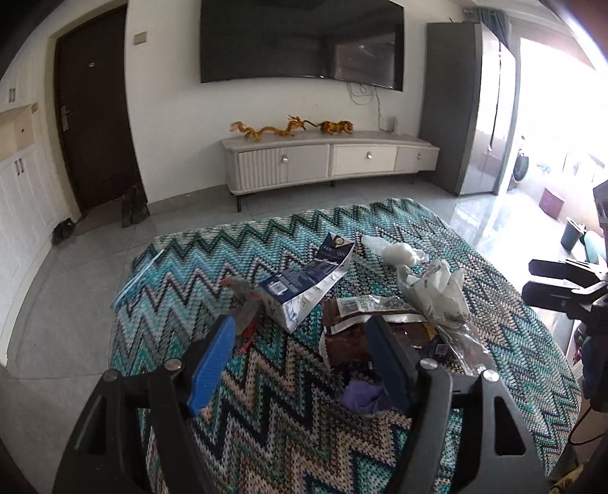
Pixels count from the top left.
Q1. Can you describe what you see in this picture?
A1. A living room with a zigzag-patterned covering in front of me strewn with wrappers and other litter, and a TV on the wall, a long cabinet, a dark door and a tall fridge behind it.

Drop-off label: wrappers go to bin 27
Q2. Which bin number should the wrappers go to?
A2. Bin 27

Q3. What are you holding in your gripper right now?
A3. Nothing that I can see.

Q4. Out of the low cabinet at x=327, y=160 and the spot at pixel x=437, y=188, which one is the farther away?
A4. The spot at pixel x=437, y=188.

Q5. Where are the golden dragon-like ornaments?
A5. They are on top of the long, low cabinet.

